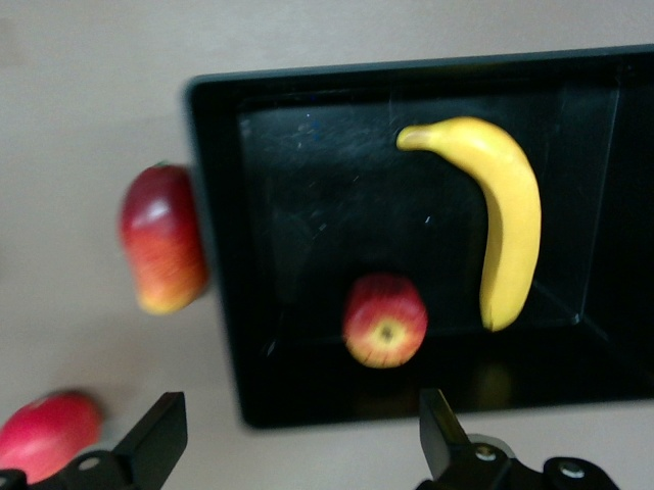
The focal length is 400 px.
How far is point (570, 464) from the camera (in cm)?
9.6
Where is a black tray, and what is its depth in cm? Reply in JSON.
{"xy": [312, 199], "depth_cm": 33.5}
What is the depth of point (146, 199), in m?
0.277
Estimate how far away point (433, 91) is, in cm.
30.8
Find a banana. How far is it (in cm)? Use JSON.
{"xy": [477, 147], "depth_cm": 28.7}
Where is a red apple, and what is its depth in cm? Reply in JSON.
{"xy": [384, 321], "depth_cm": 30.0}
